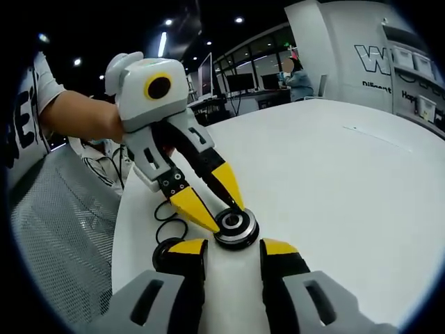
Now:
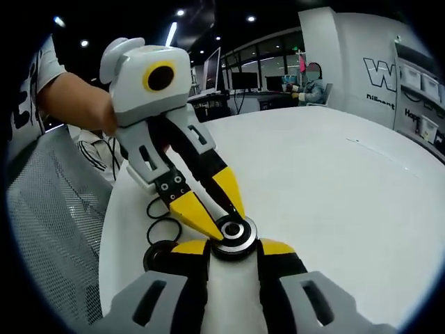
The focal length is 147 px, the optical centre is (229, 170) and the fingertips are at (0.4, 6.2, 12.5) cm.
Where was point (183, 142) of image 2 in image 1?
[184, 143]
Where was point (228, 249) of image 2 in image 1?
[228, 239]
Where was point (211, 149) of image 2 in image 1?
[209, 147]
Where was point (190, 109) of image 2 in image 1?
[190, 113]
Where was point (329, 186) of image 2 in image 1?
[326, 174]
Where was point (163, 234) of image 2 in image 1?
[170, 233]
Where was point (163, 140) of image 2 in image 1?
[166, 142]
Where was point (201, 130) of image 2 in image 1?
[200, 131]
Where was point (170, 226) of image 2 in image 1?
[177, 226]
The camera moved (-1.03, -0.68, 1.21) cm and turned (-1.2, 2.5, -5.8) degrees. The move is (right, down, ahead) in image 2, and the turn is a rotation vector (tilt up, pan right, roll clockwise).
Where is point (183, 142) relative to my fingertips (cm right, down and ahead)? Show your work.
In image 1: (184, 143)
Lens distortion: small
With the camera's turn undone = (184, 143) rotated by (1.2, -2.5, 5.8) degrees = (180, 135)
Shift in y = 135 - 142 = -7 px, too small to triangulate
Depth by eye: about 13.5 cm
Right of the camera: about -4.4 cm
Down from the camera: about -2.7 cm
From the fingertips = (right, down, depth) - fingertips = (-4.4, -2.7, 13.5) - (0.4, 6.2, 12.5) = (-4.8, -8.9, 1.0) cm
Between the fingers? no
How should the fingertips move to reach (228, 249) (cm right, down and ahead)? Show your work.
In image 1: (228, 239)
Lens distortion: too large to triangulate
Depth by eye: about 10.4 cm
Right of the camera: about 0.0 cm
Down from the camera: about 6.2 cm
From the fingertips = (right, down, depth) - fingertips = (0.0, 6.2, 10.4) - (0.4, 6.2, 12.5) = (-0.4, 0.0, -2.1) cm
Between the fingers? yes
